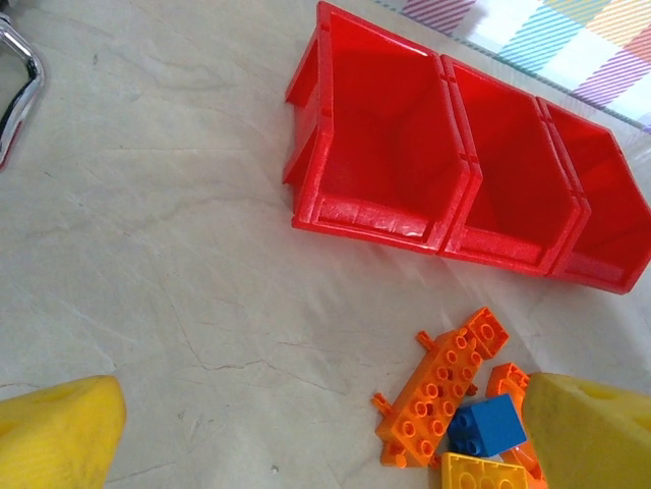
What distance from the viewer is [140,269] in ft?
0.791

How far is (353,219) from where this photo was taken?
0.932 feet

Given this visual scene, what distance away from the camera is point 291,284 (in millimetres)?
280

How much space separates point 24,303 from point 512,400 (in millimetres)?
306

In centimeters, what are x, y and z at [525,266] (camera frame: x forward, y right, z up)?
(34.5, 17.9, -1.8)

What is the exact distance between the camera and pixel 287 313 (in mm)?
269

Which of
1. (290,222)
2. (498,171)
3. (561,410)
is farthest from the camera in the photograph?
(498,171)

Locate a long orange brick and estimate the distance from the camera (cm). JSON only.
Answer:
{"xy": [437, 392], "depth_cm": 27.1}

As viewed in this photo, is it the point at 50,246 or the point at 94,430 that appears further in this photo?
the point at 50,246

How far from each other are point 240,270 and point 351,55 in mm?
212

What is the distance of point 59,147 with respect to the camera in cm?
25.4

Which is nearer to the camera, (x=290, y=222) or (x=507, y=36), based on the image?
(x=290, y=222)

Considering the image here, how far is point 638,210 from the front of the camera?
0.398 metres

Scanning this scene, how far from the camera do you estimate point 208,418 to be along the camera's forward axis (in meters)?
0.221

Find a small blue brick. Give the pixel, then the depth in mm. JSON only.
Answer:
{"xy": [490, 428], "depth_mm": 257}

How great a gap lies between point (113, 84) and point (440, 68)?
26.4cm

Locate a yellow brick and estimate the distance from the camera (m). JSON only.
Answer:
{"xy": [478, 474], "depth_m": 0.251}

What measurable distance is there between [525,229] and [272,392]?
27.8 cm

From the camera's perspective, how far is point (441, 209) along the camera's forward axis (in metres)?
0.300

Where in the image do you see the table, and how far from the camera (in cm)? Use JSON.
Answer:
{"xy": [183, 255], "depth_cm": 25.7}

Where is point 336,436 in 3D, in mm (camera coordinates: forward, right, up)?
(245, 10, -117)
